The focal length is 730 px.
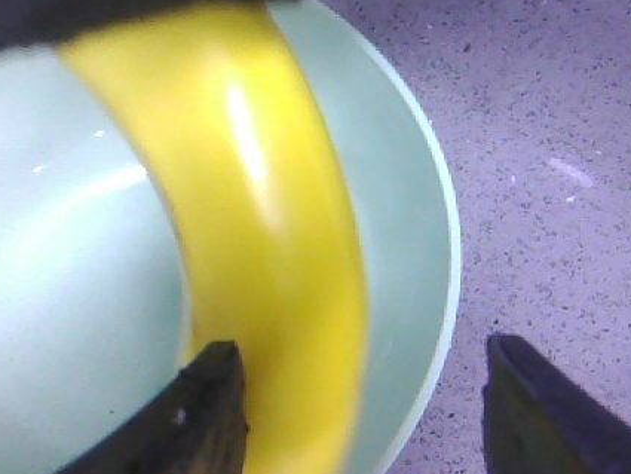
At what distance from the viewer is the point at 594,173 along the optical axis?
341 mm

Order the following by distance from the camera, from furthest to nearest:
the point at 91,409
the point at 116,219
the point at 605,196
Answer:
the point at 605,196 → the point at 116,219 → the point at 91,409

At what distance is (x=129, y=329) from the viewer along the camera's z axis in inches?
10.76

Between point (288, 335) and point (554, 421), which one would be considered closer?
point (554, 421)

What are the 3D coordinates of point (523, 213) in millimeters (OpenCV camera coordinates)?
(95, -11, 328)

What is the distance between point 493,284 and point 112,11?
0.739ft

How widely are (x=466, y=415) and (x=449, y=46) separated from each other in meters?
0.178

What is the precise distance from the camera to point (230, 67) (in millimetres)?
139

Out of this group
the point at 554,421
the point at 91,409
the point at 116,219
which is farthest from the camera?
the point at 116,219

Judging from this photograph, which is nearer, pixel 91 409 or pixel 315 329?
pixel 315 329

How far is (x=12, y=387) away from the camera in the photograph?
24.8 cm

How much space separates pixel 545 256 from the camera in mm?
321

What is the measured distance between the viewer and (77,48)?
0.145m

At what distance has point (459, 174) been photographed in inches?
13.03

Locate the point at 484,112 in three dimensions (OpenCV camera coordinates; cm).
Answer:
(8.1, -6.0, 34.6)

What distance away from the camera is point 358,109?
23.5 centimetres

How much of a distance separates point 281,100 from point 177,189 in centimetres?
2.8

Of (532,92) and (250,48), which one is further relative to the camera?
(532,92)

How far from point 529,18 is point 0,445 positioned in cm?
30.3

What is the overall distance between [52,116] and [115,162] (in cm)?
2.8

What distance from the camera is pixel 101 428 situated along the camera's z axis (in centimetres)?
25.7

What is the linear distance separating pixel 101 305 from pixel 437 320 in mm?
131

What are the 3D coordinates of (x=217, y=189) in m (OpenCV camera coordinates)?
(-0.019, -0.009, 0.143)
